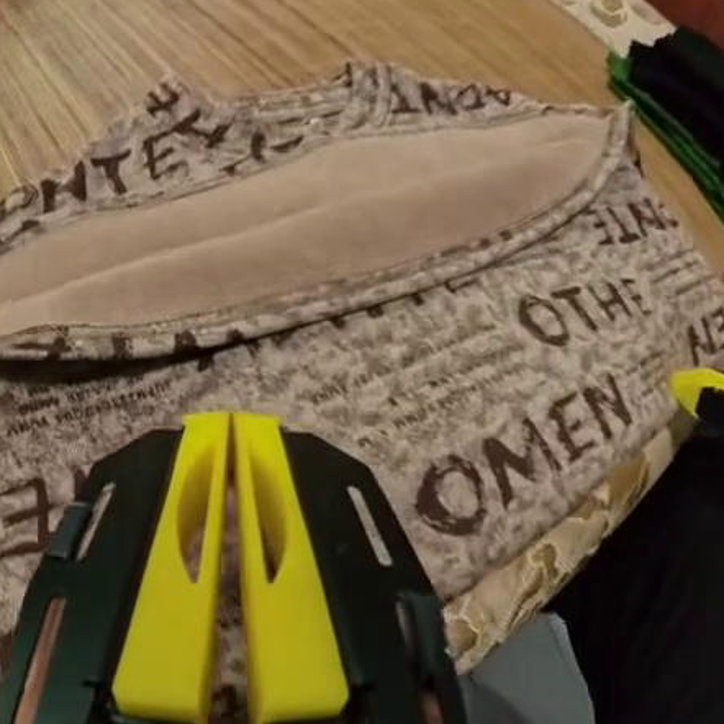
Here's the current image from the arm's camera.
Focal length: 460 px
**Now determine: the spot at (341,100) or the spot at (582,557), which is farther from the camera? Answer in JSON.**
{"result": "spot at (341,100)"}

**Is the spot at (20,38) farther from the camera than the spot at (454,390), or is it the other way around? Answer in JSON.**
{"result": "spot at (20,38)"}

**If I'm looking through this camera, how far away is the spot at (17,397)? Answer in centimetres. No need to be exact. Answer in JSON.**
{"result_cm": 23}

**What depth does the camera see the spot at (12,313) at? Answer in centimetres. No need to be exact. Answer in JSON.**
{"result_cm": 25}

